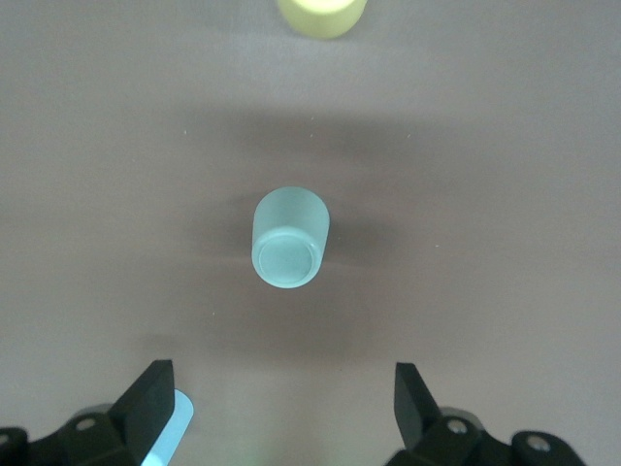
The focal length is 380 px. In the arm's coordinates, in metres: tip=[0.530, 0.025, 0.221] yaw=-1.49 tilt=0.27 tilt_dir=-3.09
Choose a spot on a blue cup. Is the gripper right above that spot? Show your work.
Blue cup: at (292, 217)
Where the gripper would land: (298, 240)
Error right in the image ≈ -0.005 m
Error up in the image ≈ 0.011 m
Image right, in the arm's axes = (cos(yaw), sin(yaw)) = (cos(-1.49), sin(-1.49)) = (0.081, -0.997)
Image up, in the arm's axes = (-sin(yaw), cos(yaw)) = (0.997, 0.081)
Move = error right × image right + error up × image up = -0.005 × (0.081, -0.997) + 0.011 × (0.997, 0.081) = (0.011, 0.006) m
New position = tip + move = (0.530, 0.025) + (0.011, 0.006) = (0.541, 0.031) m
Length of the move = √(0.011² + 0.006²) = 0.013 m
Lined up (within 0.02 m)? 0.013 < 0.02, so yes
